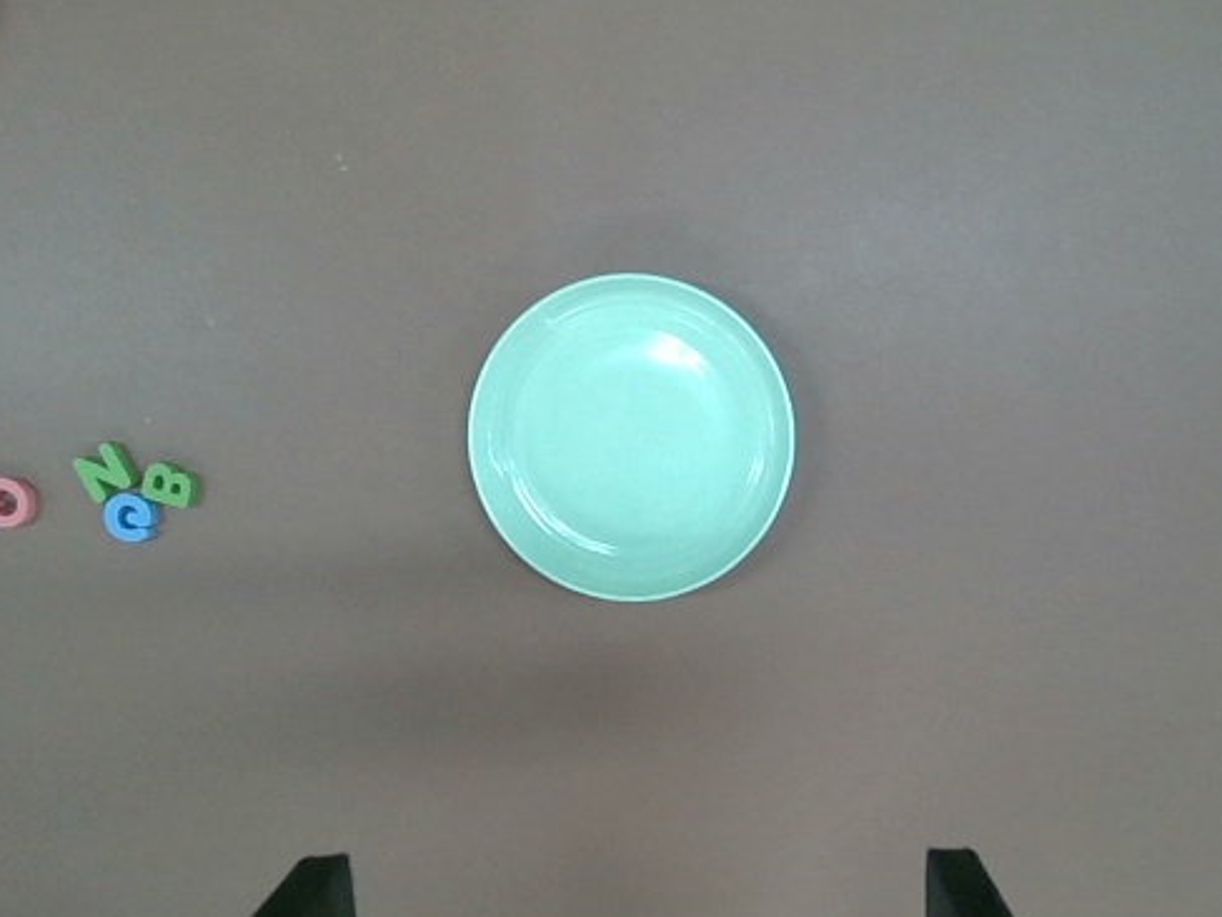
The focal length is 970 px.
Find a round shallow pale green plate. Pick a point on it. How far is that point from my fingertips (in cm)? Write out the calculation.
Where the fingertips would meet: at (640, 868), depth ≈ 16.4 cm
Round shallow pale green plate: at (629, 404), depth ≈ 60.7 cm
Forward = object depth − fingertip depth = 60.7 − 16.4 = 44.3 cm
Right of the fingertips ≈ -3.6 cm
Down from the fingertips ≈ -12.9 cm
Total distance = √(forward² + right² + down²) = √(44.3² + (-3.6)² + (-12.9)²) = 46.3 cm
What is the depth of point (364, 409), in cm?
61.5
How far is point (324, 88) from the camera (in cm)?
58.8
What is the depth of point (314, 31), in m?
0.583
